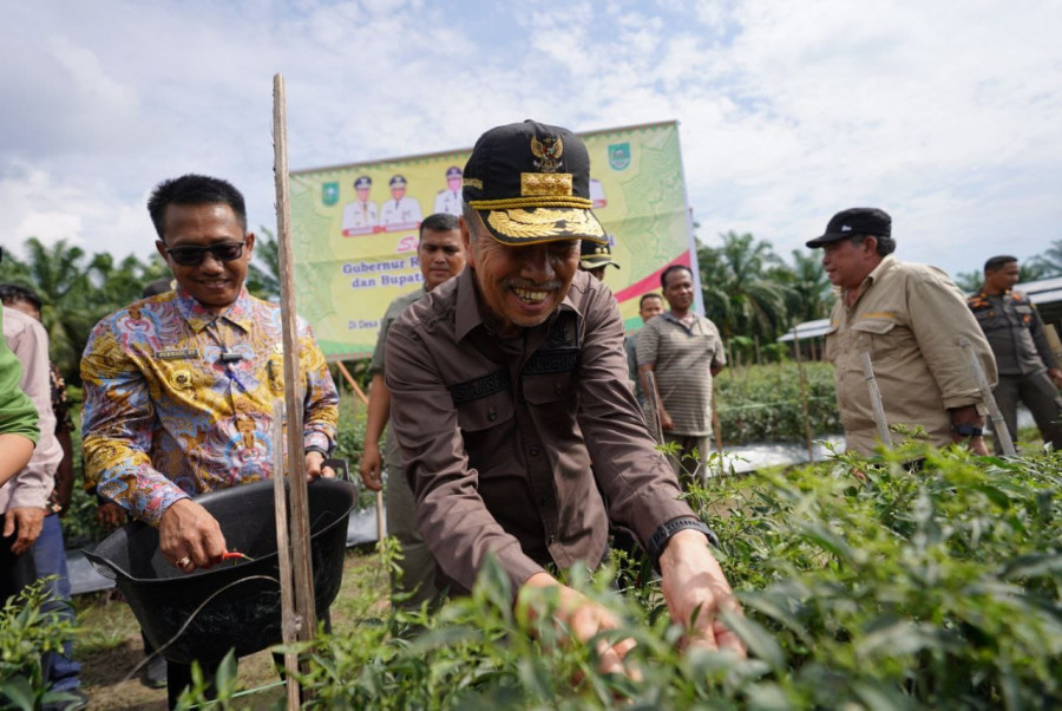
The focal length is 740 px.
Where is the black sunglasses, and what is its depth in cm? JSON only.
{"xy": [201, 253], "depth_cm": 147.7}
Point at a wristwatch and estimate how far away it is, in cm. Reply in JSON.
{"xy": [670, 532], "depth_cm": 97.0}
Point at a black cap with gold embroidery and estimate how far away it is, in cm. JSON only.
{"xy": [532, 184], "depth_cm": 111.0}
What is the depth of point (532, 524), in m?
1.30
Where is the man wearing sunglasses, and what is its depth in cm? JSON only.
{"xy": [195, 383], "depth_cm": 146.4}
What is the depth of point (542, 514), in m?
1.27
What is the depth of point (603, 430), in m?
1.23
